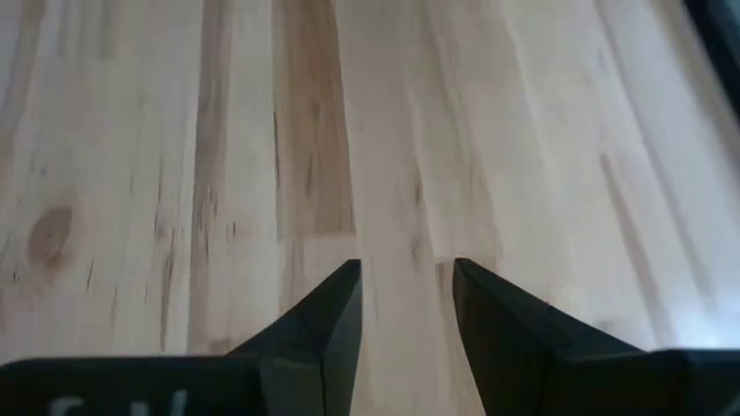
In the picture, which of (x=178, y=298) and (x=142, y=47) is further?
(x=142, y=47)

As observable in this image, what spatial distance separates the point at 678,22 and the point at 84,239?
1.557ft

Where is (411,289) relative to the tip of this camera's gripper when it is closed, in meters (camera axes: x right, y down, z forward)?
(0.009, 0.027, 0.100)

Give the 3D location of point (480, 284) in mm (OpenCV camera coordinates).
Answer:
(24, 18, 86)

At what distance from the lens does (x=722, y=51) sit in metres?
0.33

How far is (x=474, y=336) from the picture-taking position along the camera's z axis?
0.09 meters

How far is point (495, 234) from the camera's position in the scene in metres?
0.23

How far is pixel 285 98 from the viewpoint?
233mm

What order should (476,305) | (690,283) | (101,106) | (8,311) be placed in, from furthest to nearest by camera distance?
(690,283) > (101,106) > (8,311) > (476,305)

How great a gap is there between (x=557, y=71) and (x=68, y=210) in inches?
12.87

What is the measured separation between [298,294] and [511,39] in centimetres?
24.2

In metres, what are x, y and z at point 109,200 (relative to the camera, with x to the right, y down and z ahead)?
(-0.139, -0.004, 0.194)

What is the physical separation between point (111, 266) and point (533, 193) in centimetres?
24.4

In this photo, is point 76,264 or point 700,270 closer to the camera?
point 76,264

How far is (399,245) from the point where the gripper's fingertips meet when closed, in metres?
0.11

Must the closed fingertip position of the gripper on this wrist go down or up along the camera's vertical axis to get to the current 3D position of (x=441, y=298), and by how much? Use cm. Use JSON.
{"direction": "down", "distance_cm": 3.3}

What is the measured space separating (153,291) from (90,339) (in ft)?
0.10

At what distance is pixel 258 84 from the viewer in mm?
232

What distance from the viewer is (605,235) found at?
0.803 feet

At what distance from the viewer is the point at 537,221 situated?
0.781ft

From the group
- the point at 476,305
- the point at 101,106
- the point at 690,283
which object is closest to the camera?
the point at 476,305

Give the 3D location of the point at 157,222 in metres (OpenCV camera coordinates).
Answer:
(-0.114, 0.008, 0.195)

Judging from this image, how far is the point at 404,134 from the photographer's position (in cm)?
24.0

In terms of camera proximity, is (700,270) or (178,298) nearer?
(178,298)

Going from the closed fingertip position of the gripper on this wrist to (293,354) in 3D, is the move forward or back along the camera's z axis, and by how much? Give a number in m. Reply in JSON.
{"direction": "back", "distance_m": 0.053}

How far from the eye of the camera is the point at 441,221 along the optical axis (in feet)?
0.74

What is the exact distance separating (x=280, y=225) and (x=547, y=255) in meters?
0.16
